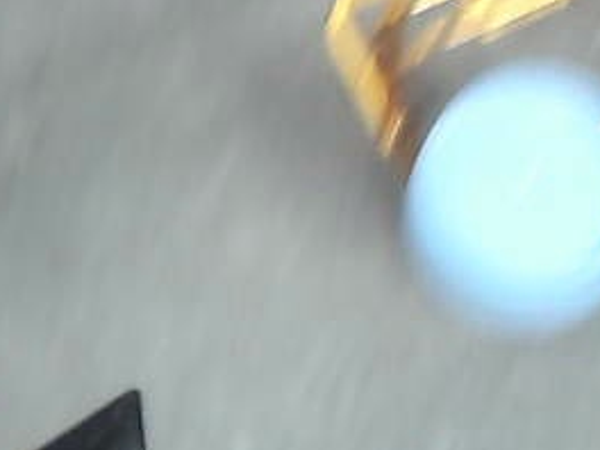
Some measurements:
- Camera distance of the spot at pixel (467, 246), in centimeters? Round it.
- The camera is 26cm from the spot at pixel (467, 246).
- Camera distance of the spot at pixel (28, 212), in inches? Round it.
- Somewhere near 17in.
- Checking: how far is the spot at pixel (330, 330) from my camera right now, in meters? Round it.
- Maybe 0.41m.
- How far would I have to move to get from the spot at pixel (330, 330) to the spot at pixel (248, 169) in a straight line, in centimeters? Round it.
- Looks like 7cm.
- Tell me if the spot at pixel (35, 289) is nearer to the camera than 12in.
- No.
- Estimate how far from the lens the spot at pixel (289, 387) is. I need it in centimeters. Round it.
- I'd say 41cm.
